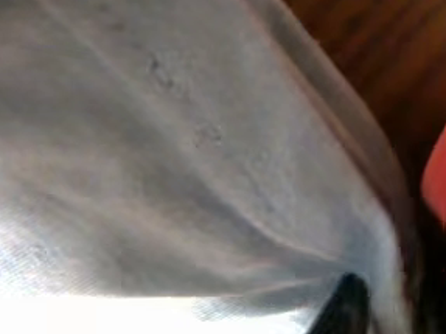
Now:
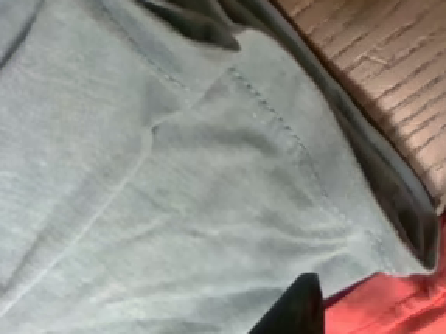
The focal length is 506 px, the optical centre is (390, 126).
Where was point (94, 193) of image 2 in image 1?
out of view
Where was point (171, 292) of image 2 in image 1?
out of view
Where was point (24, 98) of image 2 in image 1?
out of view
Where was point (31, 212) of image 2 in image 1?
out of view
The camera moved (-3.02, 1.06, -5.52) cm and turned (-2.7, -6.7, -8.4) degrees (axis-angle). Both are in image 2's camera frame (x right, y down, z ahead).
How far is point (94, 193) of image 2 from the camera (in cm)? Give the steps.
Match in image 1: out of view, so can't triangulate
Depth ~ 16.6 cm
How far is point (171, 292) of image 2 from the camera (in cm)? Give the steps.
Match in image 1: out of view, so can't triangulate
Depth ~ 18.8 cm
